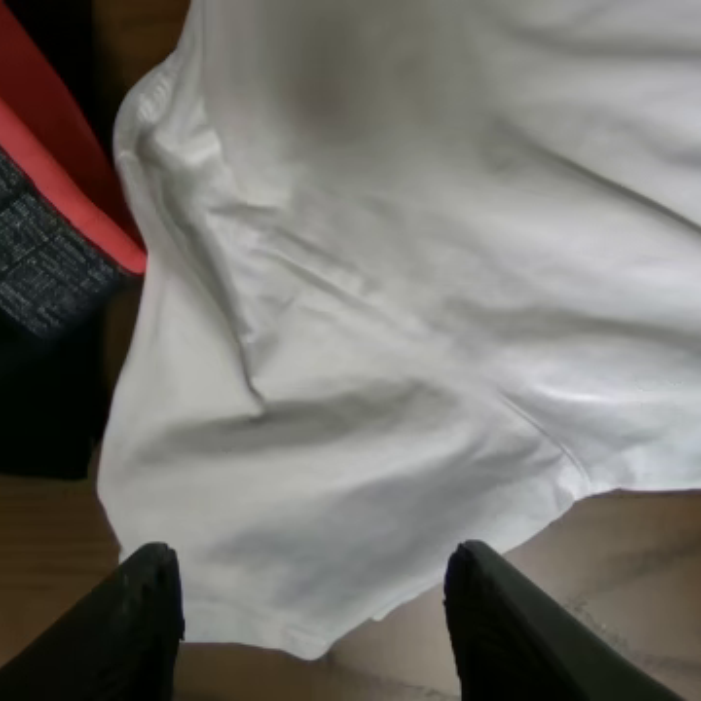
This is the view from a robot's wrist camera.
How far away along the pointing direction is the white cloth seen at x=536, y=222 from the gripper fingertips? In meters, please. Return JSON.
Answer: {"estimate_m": 0.151}
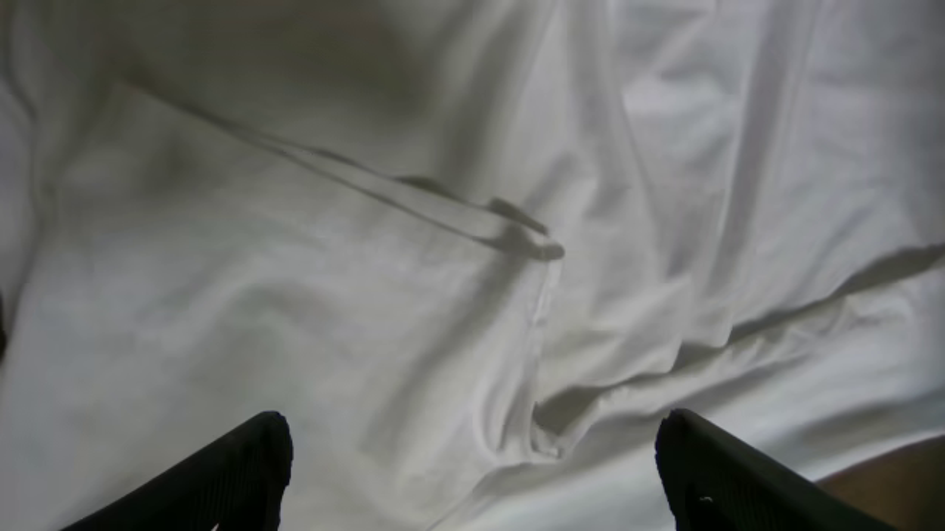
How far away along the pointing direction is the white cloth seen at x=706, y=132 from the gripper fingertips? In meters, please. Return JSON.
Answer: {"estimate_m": 0.165}
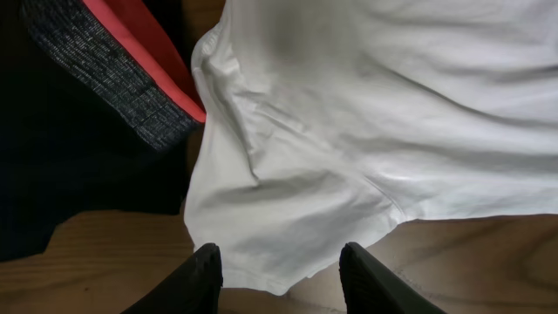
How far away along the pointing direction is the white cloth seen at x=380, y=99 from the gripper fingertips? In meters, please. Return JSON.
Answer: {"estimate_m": 0.148}
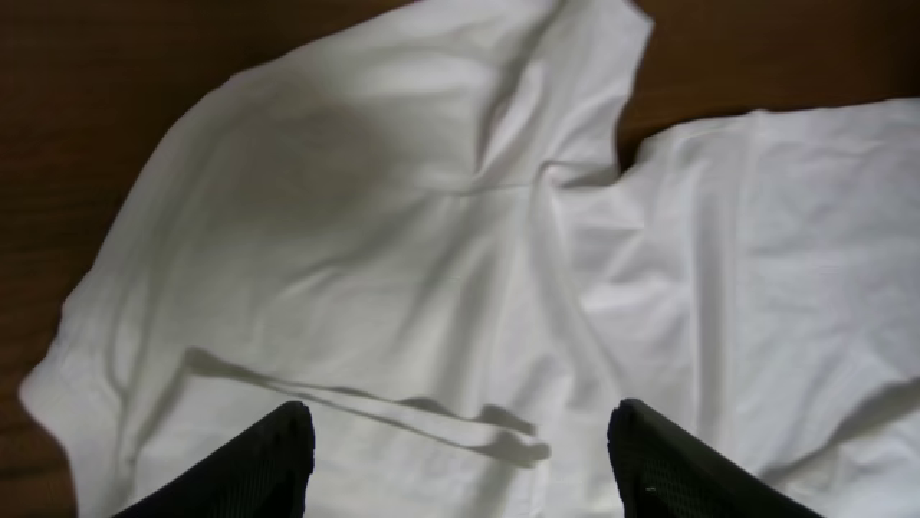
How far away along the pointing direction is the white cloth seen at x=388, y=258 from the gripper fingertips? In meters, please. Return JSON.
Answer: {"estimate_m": 0.125}
